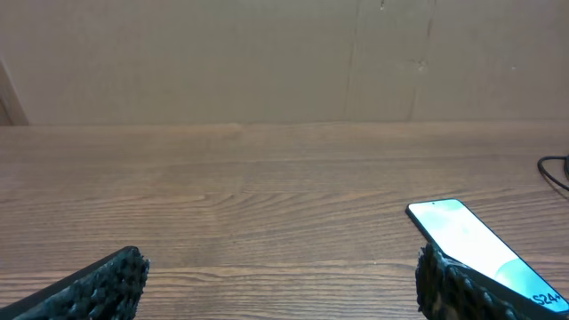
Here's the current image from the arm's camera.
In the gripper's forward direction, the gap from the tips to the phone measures 0.199 metres.
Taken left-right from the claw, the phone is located 0.193 metres right.
